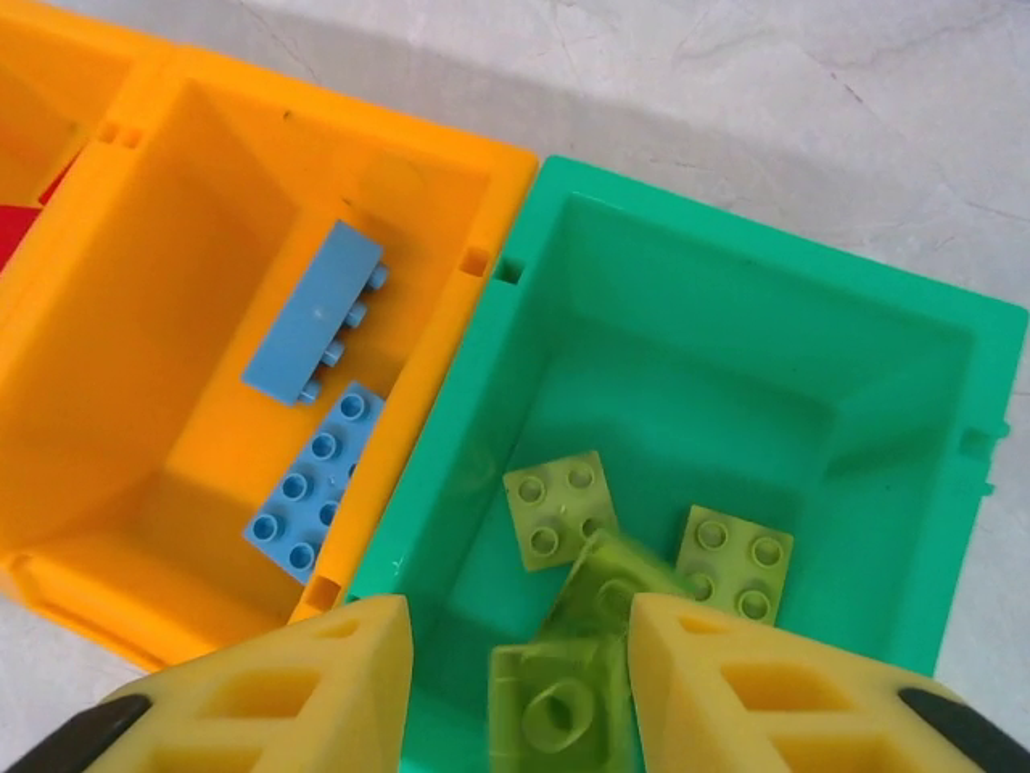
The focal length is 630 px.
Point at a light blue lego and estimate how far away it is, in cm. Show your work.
Pixel: (324, 305)
Endpoints: (272, 397), (367, 240)
Apparent size = sqrt((367 - 272)**2 + (397 - 240)**2) = 184 px
Actual size ~ 6.2 cm
Distance from the camera = focal length * actual size / apparent size = 630 * 6.2 / 184 = 21.2 cm
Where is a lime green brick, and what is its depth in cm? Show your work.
Pixel: (734, 559)
Endpoints: (681, 548), (784, 581)
Apparent size = sqrt((784 - 681)**2 + (581 - 548)**2) = 108 px
Actual size ~ 3.1 cm
Distance from the camera = focal length * actual size / apparent size = 630 * 3.1 / 108 = 18.1 cm
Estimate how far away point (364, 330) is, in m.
0.242
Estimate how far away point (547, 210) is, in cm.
16.2
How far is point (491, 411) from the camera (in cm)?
16.7
